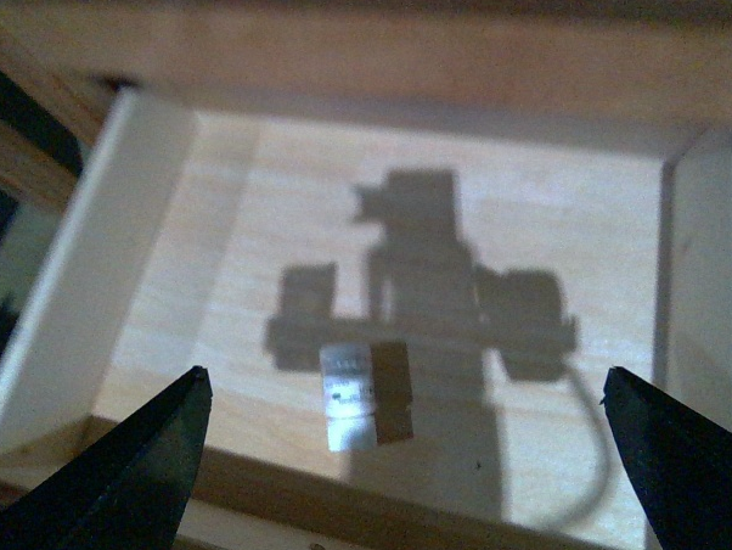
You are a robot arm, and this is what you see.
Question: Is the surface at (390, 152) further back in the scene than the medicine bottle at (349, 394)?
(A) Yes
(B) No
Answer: (A) Yes

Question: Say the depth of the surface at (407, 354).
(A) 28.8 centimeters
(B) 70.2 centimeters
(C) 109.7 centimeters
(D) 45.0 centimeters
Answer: (A) 28.8 centimeters

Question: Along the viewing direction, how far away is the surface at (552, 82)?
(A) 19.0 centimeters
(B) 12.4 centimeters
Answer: (A) 19.0 centimeters

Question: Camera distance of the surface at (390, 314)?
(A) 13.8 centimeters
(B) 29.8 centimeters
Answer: (B) 29.8 centimeters

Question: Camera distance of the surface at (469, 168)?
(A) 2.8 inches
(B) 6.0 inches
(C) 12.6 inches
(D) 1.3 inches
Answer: (C) 12.6 inches

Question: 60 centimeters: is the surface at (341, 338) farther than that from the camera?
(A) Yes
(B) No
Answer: (B) No

